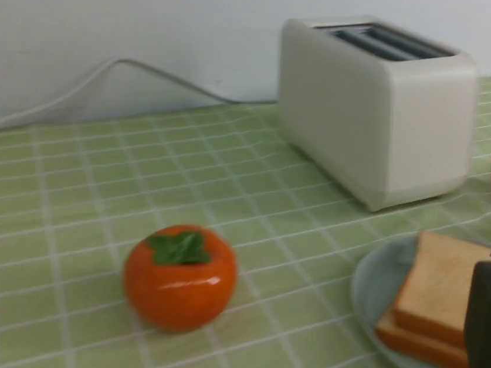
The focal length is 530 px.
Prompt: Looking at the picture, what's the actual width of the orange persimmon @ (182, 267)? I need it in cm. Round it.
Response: Approx. 8 centimetres.

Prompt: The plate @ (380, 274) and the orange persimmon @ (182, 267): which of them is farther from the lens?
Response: The plate.

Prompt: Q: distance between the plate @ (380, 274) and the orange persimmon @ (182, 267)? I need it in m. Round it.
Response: Approx. 0.17 metres.

